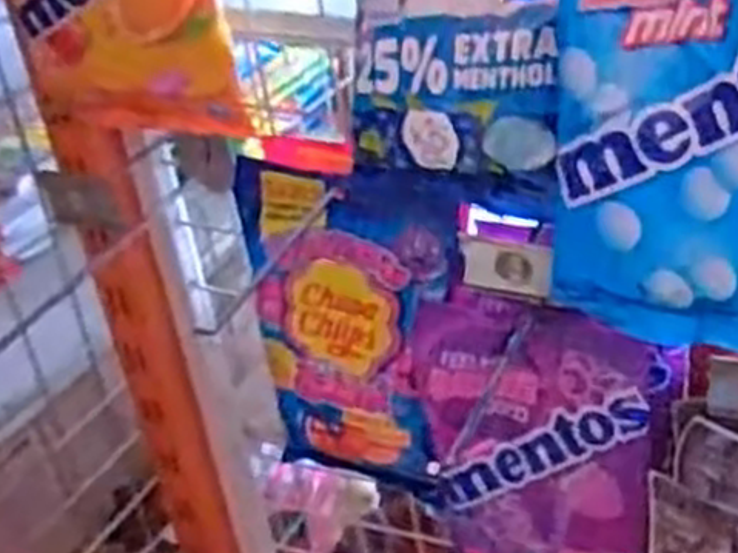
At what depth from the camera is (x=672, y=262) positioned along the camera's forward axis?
0.439 metres

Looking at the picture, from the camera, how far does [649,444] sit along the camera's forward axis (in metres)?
0.590

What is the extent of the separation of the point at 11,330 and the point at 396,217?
1.096 feet

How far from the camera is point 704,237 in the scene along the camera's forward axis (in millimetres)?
428

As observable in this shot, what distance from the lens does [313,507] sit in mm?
1234

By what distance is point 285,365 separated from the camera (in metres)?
0.732

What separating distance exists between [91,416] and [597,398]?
46.6cm

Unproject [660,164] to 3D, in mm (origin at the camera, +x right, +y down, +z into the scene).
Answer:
(111, -43, 428)

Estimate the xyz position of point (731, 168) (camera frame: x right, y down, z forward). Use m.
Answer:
(0.135, -0.040, 0.412)

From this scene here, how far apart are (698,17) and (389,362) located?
12.90 inches

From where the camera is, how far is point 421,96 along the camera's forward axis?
0.536 meters

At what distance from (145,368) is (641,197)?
0.508 m

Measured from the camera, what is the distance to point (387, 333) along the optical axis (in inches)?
26.68

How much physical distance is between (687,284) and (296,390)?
1.123 feet

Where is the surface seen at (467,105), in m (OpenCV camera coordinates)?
(0.046, -0.078, 0.520)

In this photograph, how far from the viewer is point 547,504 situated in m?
0.636

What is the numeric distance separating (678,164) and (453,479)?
0.289 meters

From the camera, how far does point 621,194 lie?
0.440m
